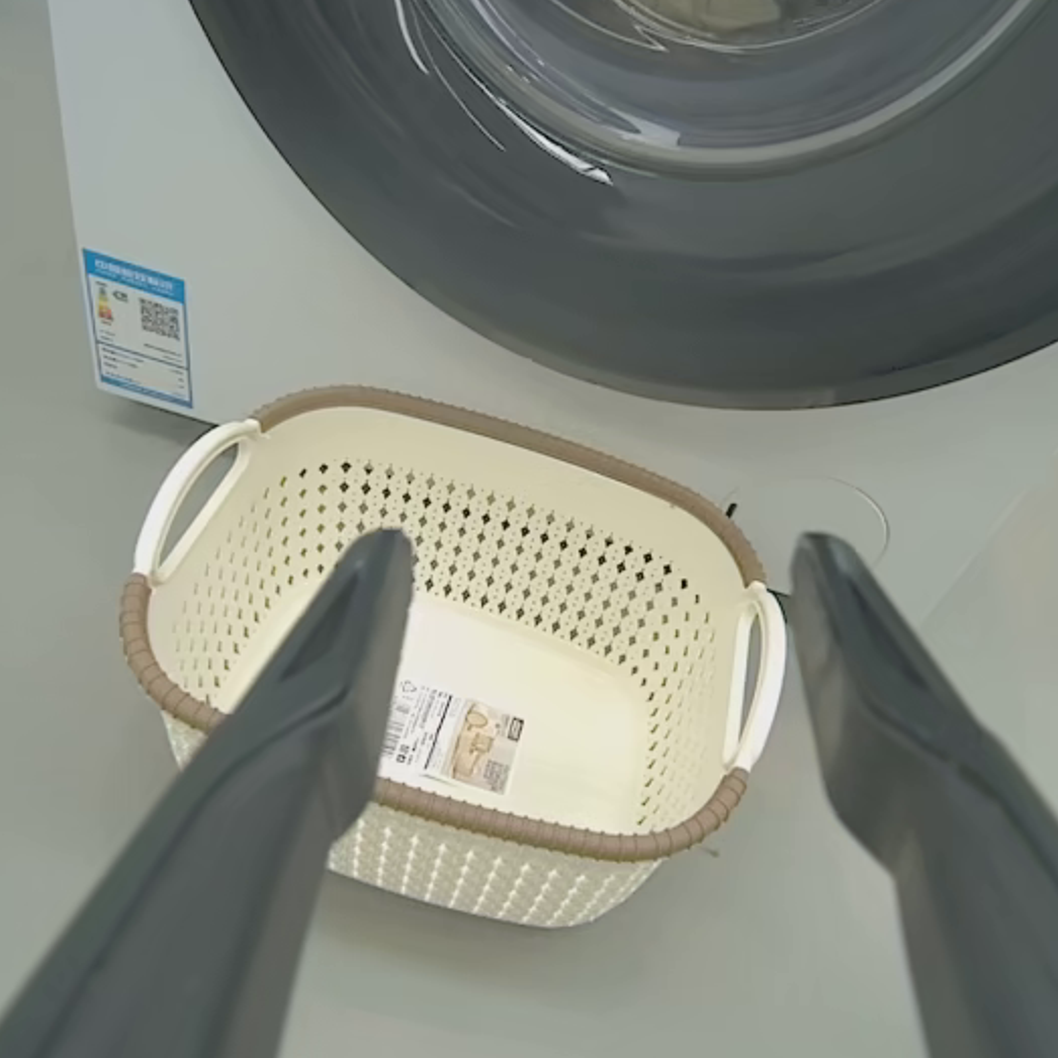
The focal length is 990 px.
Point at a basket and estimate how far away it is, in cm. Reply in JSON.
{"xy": [591, 607], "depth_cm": 61.4}
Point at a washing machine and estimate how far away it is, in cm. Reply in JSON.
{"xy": [700, 71], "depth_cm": 47.6}
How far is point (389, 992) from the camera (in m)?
0.47
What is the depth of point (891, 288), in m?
0.46
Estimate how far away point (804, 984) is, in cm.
51.8
